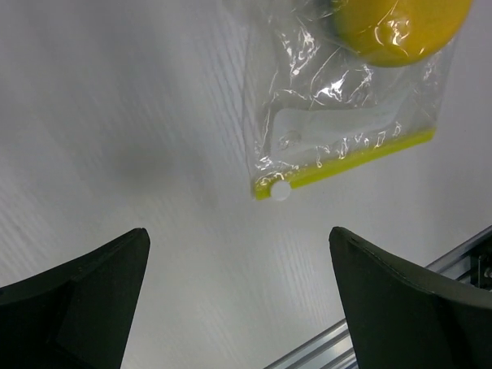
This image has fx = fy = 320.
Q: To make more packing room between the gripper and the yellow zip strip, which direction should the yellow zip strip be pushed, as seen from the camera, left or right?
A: right
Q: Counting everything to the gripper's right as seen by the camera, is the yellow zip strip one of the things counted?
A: yes
